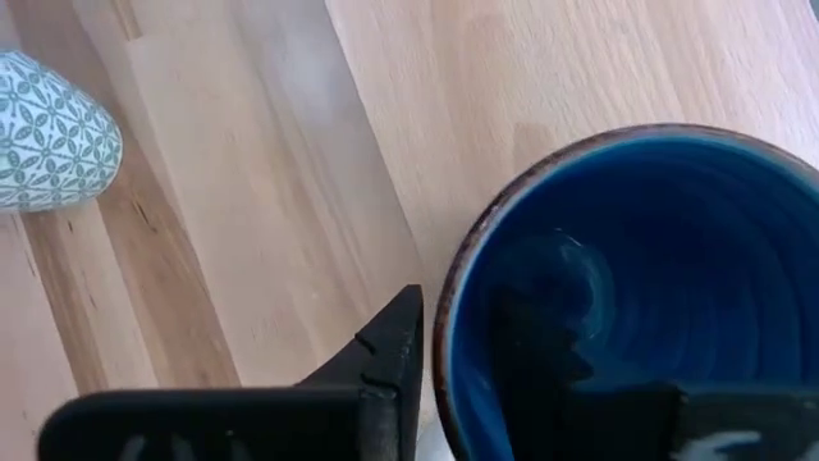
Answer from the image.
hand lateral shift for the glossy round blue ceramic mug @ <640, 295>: 68 millimeters to the right
